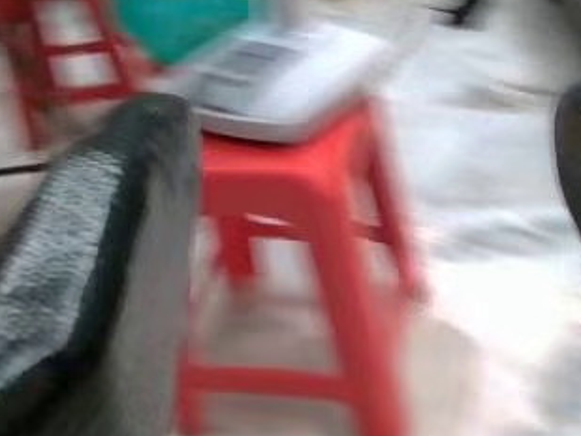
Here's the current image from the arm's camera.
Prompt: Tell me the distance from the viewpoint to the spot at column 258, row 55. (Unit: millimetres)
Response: 946 mm

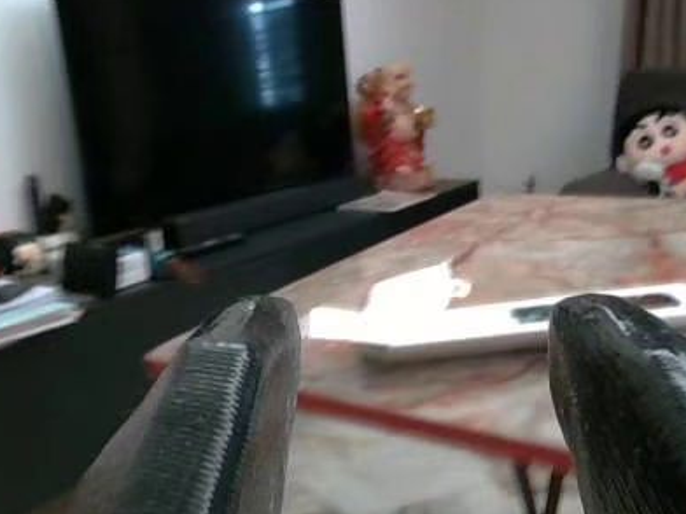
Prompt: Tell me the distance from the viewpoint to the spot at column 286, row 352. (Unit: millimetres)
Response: 88 mm

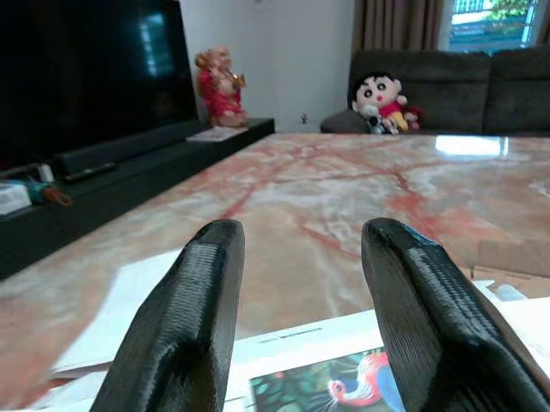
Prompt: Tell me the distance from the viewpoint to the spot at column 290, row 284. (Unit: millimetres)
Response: 319 mm

